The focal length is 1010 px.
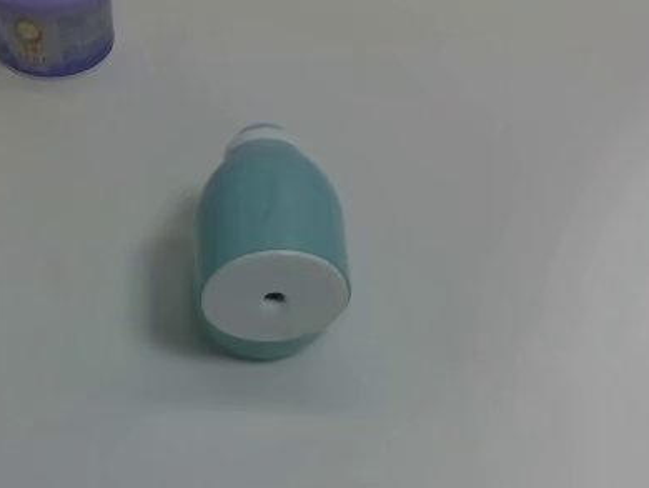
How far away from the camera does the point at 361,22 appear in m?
0.625

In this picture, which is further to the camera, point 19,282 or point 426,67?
point 426,67

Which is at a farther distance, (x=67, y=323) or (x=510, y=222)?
(x=510, y=222)

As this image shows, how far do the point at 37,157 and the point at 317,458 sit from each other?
0.721 feet

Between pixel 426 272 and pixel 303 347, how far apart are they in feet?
0.265

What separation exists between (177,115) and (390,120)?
0.117 m

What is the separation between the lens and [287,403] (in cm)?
43.9

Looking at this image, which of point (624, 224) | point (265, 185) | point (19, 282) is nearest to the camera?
point (265, 185)

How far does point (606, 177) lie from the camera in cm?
55.9

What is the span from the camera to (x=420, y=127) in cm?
56.9

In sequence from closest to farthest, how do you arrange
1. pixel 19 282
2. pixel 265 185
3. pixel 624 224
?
pixel 265 185
pixel 19 282
pixel 624 224

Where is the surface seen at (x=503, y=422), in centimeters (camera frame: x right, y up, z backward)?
(7.8, -7.8, -44.7)

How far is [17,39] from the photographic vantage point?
53.4 cm

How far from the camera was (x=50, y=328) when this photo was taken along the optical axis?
1.470ft

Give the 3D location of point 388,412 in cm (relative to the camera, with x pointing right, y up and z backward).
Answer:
(2.8, -7.3, -44.2)

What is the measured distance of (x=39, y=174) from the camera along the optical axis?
51.0 cm

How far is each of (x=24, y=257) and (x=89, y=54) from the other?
138 mm

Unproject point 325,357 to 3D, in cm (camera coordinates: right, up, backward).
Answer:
(0.1, -5.1, -45.7)

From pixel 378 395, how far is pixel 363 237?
94mm

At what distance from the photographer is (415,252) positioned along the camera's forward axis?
0.507m

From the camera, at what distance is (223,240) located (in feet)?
1.274

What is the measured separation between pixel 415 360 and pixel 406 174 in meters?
0.120

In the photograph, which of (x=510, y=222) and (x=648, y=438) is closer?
(x=648, y=438)
